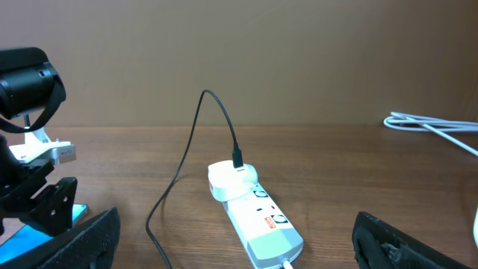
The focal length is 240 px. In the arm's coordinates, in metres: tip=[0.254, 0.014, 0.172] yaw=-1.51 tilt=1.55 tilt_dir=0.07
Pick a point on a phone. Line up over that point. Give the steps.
Phone: at (28, 238)
Spot straight below the gripper: below the picture
Offset right in the picture ~ -0.286 m
Offset up in the picture ~ 0.155 m
Picture right, in the arm's axes = (cos(yaw), sin(yaw)) = (cos(-1.51), sin(-1.51)) = (0.061, -0.998)
Picture up, in the arm's axes = (-sin(yaw), cos(yaw)) = (0.998, 0.061)
Move = offset right * picture right + offset up * picture up = -0.286 * (0.061, -0.998) + 0.155 * (0.998, 0.061) = (0.137, 0.295) m
Goal = tip + move = (0.254, 0.014) + (0.137, 0.295) = (0.391, 0.309) m
Length of the move = sqrt(0.137**2 + 0.295**2) = 0.325 m
Lined up before moving (within 0.02 m)? 0.325 >= 0.02, so no
